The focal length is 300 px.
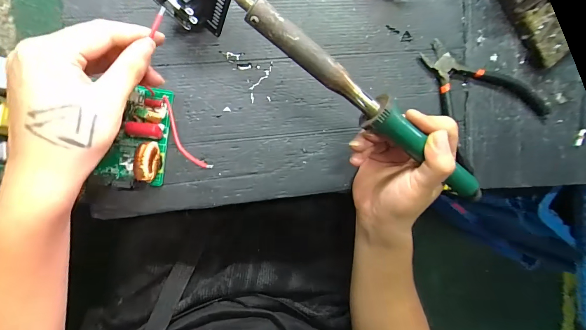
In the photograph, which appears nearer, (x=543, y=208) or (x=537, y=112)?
(x=537, y=112)

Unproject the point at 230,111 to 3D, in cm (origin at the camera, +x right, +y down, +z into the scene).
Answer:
(-6.4, -5.5, 31.5)

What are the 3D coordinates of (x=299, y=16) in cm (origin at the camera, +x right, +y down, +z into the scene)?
(0.7, -15.7, 31.9)

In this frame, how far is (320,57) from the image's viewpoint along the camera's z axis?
22.0 centimetres

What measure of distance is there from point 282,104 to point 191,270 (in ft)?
0.783

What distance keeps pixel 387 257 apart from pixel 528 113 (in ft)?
0.814

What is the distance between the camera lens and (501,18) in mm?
353

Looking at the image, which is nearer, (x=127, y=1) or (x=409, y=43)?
(x=127, y=1)

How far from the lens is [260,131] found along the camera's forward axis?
32.0 cm

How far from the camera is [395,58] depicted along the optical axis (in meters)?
0.338

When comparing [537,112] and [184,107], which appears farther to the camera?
[537,112]

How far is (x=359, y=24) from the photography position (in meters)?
0.332

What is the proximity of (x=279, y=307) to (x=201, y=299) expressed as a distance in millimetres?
98

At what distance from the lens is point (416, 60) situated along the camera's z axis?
0.341 meters

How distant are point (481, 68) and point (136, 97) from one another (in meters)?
0.375

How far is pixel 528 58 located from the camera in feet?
1.178

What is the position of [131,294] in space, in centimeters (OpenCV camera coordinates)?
(-19.8, 15.8, 37.0)

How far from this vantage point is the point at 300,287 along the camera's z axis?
40.5 centimetres

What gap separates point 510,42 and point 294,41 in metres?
0.301

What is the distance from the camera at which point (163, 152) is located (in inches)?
11.85

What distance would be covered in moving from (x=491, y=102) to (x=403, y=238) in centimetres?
20.4

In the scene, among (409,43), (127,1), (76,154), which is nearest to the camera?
(76,154)

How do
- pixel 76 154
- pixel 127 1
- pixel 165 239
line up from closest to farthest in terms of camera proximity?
pixel 76 154 → pixel 127 1 → pixel 165 239
